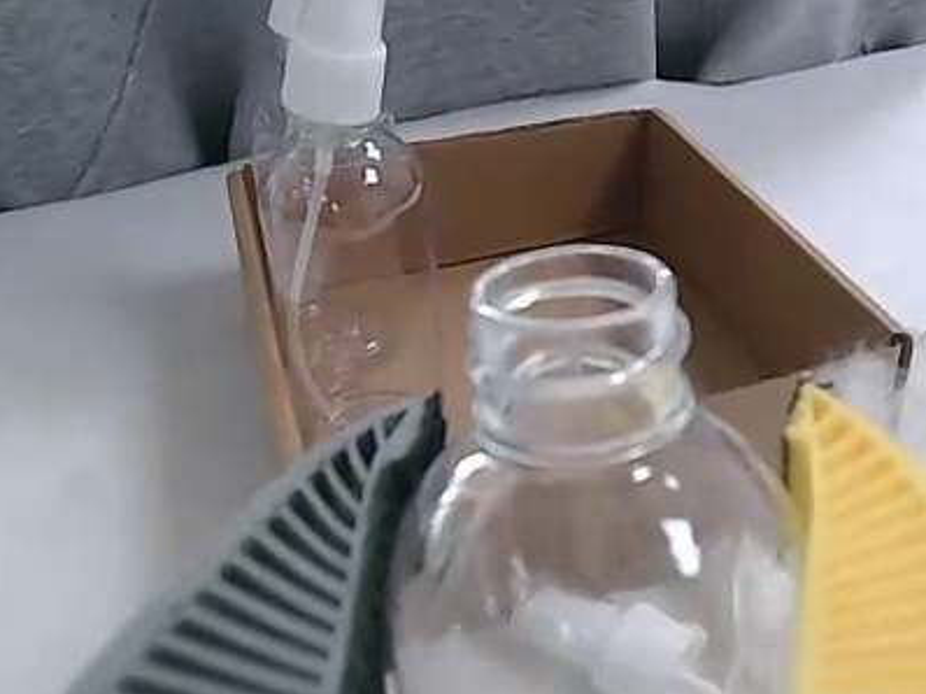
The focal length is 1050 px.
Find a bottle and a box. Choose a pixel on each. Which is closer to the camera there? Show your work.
Bottle: at (596, 581), depth: about 9.5 cm
Box: at (608, 178), depth: about 39.6 cm
Comparison: 9.5 < 39.6
Closer to the camera: bottle
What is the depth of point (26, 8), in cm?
37.9
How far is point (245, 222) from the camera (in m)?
0.31
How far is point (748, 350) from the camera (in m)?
0.34
